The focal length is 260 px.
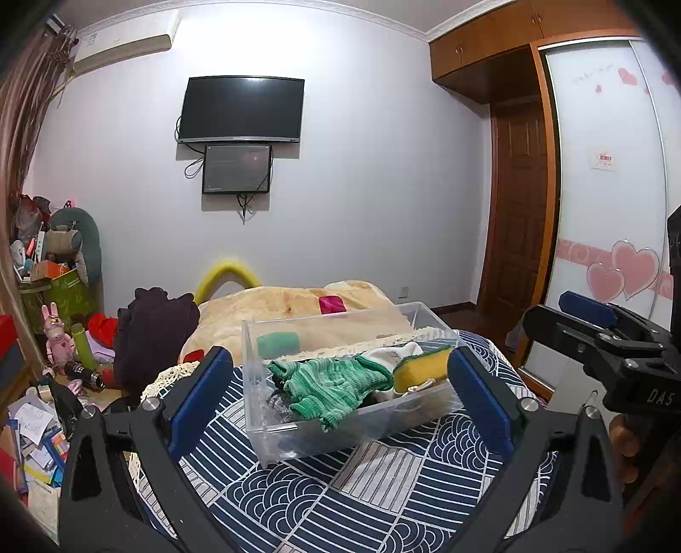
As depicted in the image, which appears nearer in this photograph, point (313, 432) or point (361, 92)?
point (313, 432)

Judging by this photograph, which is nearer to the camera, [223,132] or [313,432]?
[313,432]

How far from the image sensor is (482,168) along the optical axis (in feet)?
6.616

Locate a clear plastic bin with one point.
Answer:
(273, 430)

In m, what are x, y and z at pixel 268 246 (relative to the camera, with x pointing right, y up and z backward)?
(-0.447, 0.181, -1.557)

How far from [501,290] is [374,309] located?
2118 mm

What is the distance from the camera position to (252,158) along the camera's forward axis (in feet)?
4.302

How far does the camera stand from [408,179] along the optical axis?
1776mm

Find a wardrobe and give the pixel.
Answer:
(605, 213)

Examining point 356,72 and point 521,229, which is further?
point 521,229

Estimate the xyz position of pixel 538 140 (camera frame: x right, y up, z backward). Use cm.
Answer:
(156.6, 107.8, -142.9)

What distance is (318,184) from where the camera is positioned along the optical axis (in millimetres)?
1563

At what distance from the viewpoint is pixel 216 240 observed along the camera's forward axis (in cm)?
143.0

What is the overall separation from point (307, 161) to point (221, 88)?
730 millimetres

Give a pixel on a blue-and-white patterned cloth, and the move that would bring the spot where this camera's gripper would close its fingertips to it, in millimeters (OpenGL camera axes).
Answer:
[341,494], offset (0, -168, -49)

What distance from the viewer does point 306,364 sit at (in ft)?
0.732

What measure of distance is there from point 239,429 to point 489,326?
229.9 centimetres

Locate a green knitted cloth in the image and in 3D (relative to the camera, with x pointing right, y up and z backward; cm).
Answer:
[328,383], at (-1.1, -9.4, -21.5)

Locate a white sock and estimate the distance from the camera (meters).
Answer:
[390,353], 0.282 meters

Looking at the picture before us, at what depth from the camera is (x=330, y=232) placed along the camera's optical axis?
1678 millimetres

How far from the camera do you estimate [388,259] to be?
1.898 meters

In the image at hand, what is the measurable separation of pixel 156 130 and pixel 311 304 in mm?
1409
